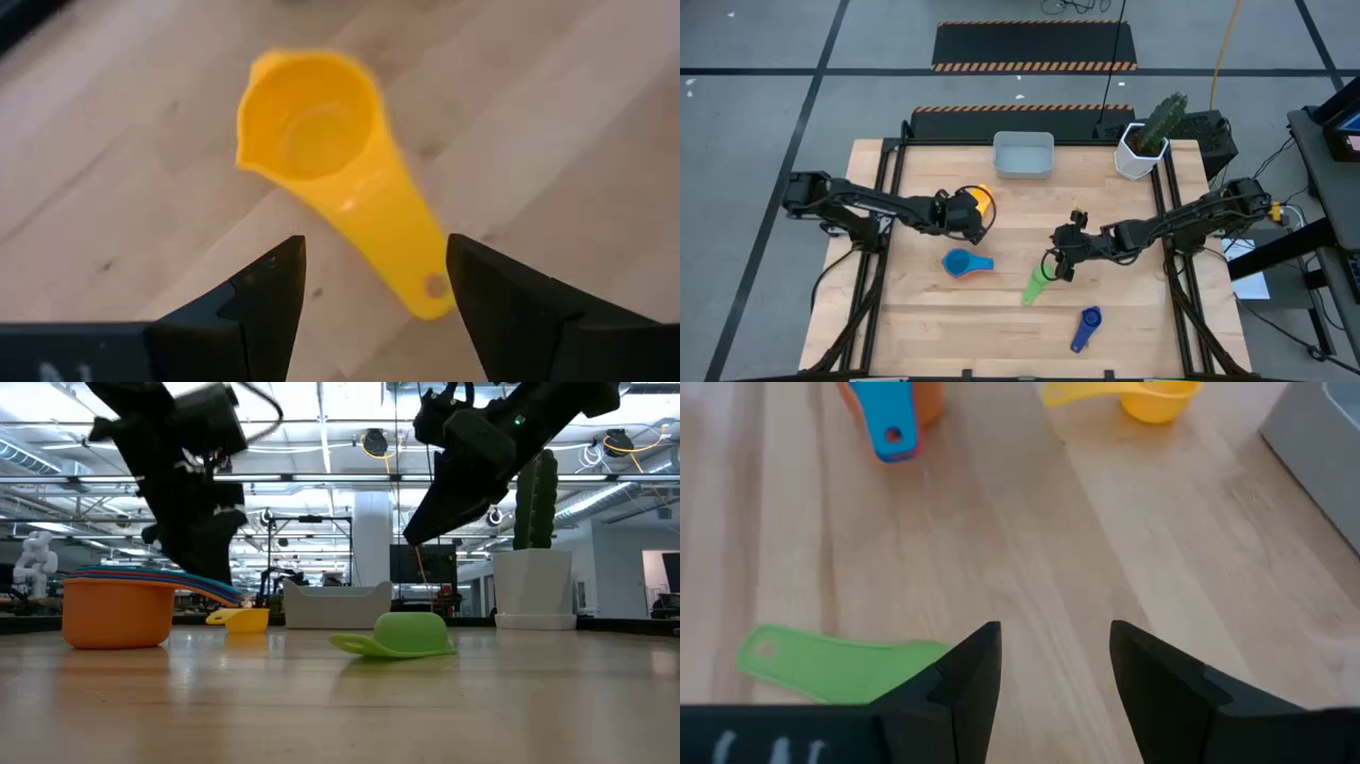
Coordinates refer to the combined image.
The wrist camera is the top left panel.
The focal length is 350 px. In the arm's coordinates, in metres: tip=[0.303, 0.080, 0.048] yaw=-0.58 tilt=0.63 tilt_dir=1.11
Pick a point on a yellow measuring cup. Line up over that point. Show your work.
Yellow measuring cup: pixel (320, 139)
Going straight down, the gripper lands at: (374, 262)
Offset right in the image ≈ -0.026 m
Offset up in the image ≈ 0.063 m
Image right, in the arm's axes = (cos(yaw), sin(yaw)) = (cos(-0.58), sin(-0.58)) = (0.836, -0.548)
Image up, in the arm's axes = (-sin(yaw), cos(yaw)) = (0.548, 0.836)
Move = offset right × image right + offset up × image up = -0.026 × (0.836, -0.548) + 0.063 × (0.548, 0.836) = (0.013, 0.067) m
Goal = tip + move = (0.303, 0.080) + (0.013, 0.067) = (0.316, 0.147) m
Distance to move = √(0.013² + 0.067²) = 0.068 m
Lined up already (within 0.02 m)? 0.068 ≥ 0.02, so no
